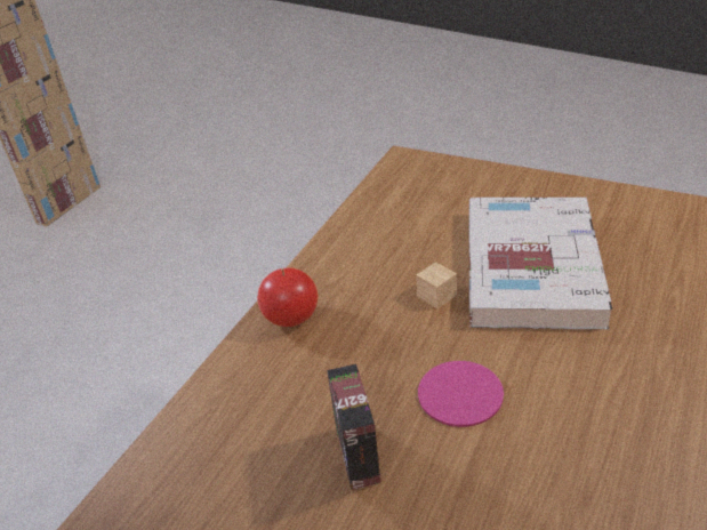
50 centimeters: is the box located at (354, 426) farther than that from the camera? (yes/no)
Yes
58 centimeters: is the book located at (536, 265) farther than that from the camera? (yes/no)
Yes
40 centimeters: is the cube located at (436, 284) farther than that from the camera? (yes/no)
Yes
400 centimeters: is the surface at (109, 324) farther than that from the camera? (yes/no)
No
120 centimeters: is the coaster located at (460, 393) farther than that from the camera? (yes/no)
No
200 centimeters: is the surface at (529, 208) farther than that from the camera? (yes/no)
No
